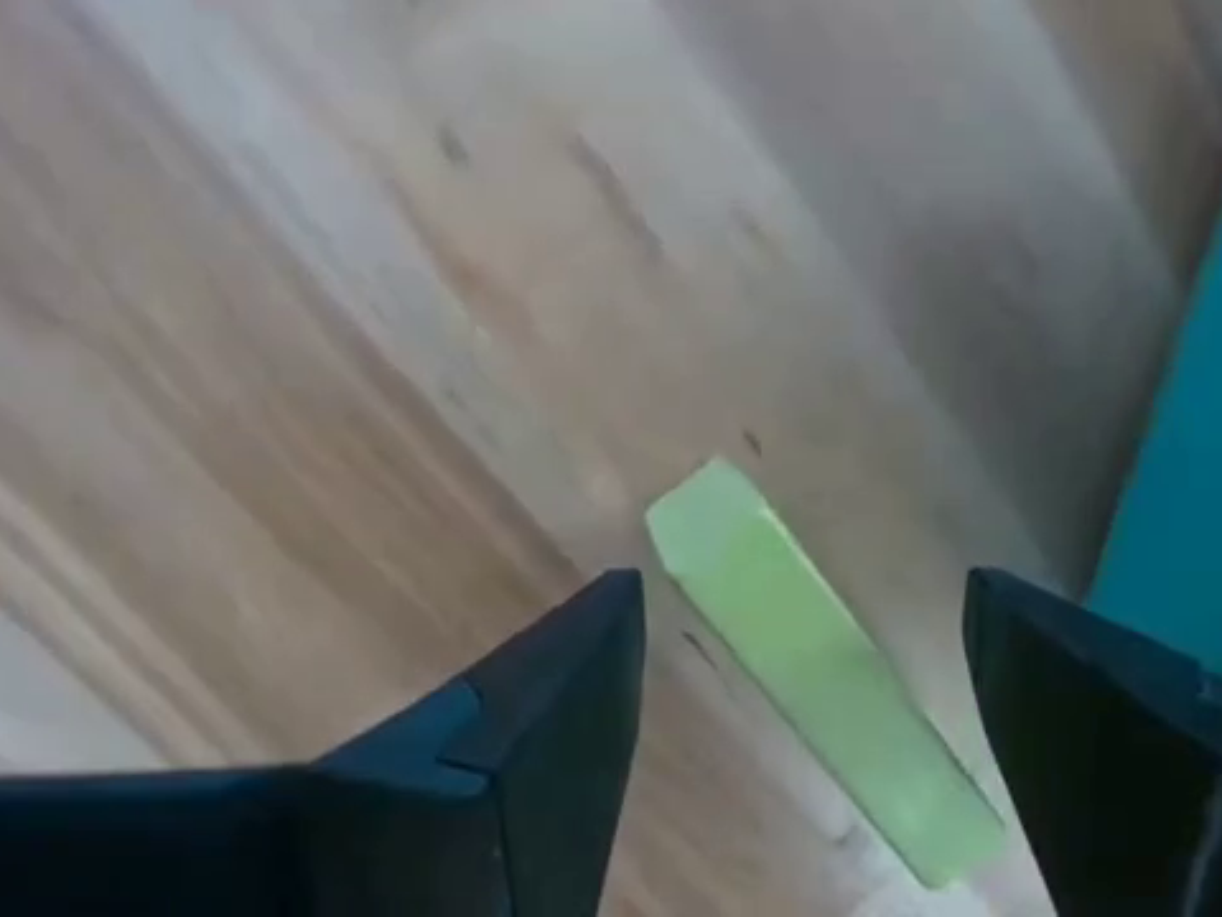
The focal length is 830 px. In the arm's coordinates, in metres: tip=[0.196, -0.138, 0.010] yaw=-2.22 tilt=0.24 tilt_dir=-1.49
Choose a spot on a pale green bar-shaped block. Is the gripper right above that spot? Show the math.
Pale green bar-shaped block: pixel (815, 673)
Spot straight below the gripper: (817, 602)
Error right in the image ≈ -0.002 m
Error up in the image ≈ -0.008 m
Image right, in the arm's axes = (cos(yaw), sin(yaw)) = (cos(-2.22), sin(-2.22)) = (-0.605, -0.797)
Image up, in the arm's axes = (-sin(yaw), cos(yaw)) = (0.797, -0.605)
Move = error right × image right + error up × image up = -0.002 × (-0.605, -0.797) + (-0.008) × (0.797, -0.605) = (-0.005, 0.006) m
New position = tip + move = (0.196, -0.138) + (-0.005, 0.006) = (0.191, -0.132) m
Length of the move = √((-0.005)² + 0.006²) = 0.008 m
Lined up (within 0.02 m)? 0.008 < 0.02, so yes
